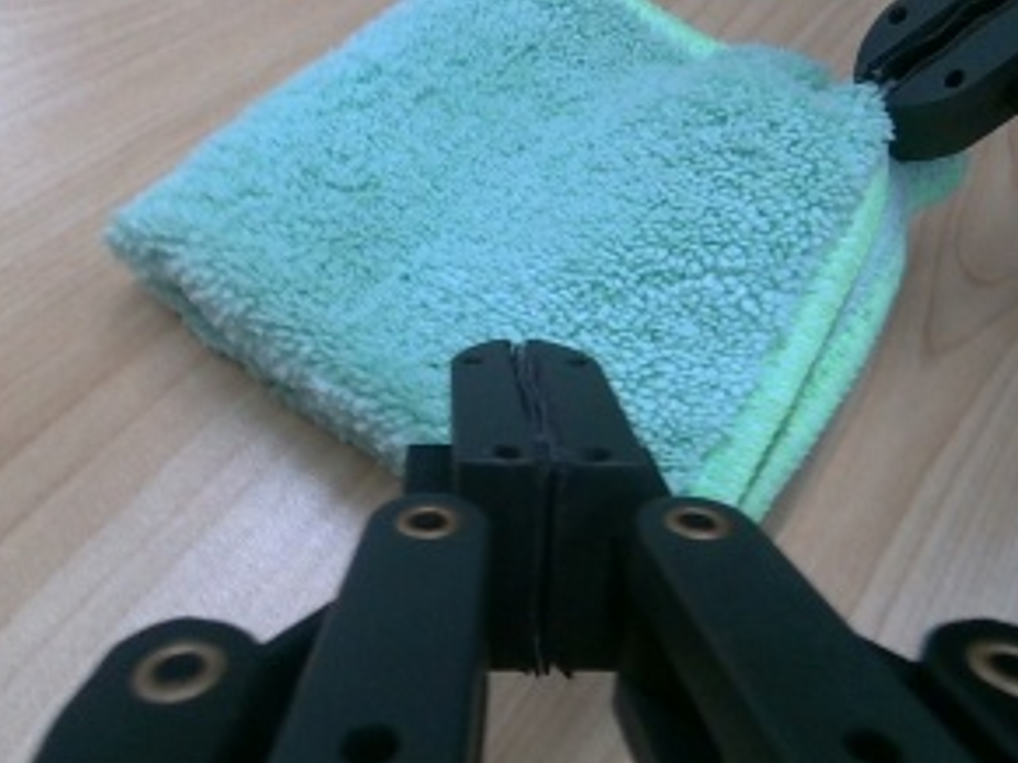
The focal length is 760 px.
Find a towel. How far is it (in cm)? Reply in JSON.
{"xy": [515, 190], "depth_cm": 15.6}
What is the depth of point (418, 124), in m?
0.162
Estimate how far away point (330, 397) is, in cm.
12.6
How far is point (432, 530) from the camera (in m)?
0.076
